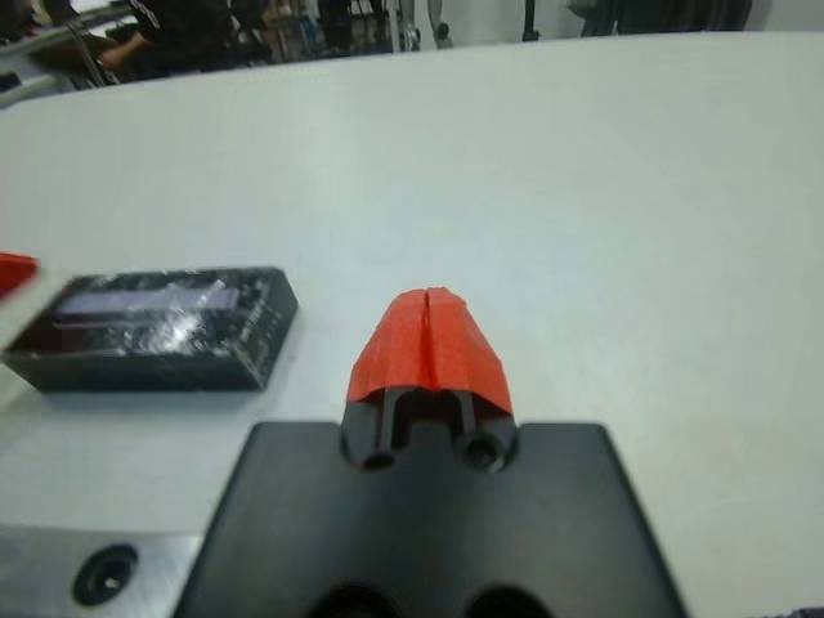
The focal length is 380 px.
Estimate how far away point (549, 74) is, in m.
0.41
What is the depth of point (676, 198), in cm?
22.3
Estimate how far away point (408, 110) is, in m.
0.38
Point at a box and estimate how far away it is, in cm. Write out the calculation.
Location: (184, 328)
Endpoints: (22, 333), (288, 328)
Size in the image = √((288 − 22)² + (333 − 328)²) = 266 px
True size ≈ 11.2 cm
Distance from the camera = focal length × true size ÷ size in the image = 380 × 11.2 ÷ 266 = 16.0 cm
